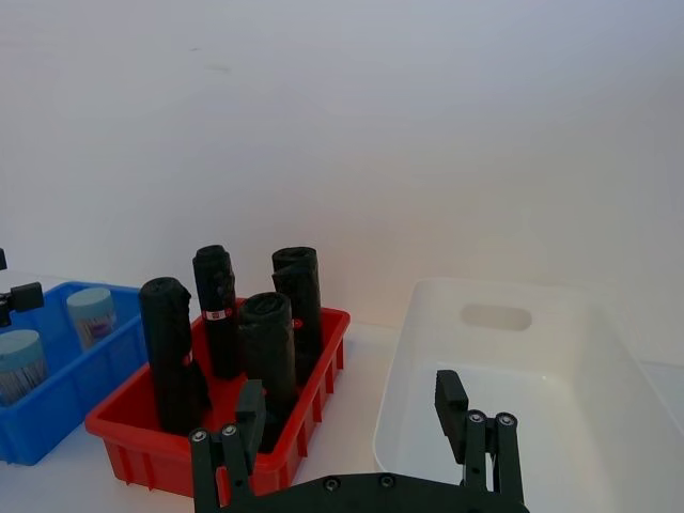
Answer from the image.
Query: Relative to the camera, is the surface at <144, 416> farther off than the surface at <409, 76>? Yes or no?
Result: No.
Query: Range to the surface at <508, 217>?
Result: About 51.3 centimetres.
Query: Please give distance of the surface at <175, 192> from the surface at <409, 76>.
Result: About 38.1 centimetres.
Query: Work out which of the surface at <20, 204> and the surface at <175, 192> is closer to the camera.
Result: The surface at <175, 192>.
Query: Give an estimate of the distance between the surface at <104, 39> and the surface at <508, 217>.
Result: About 59.1 centimetres.
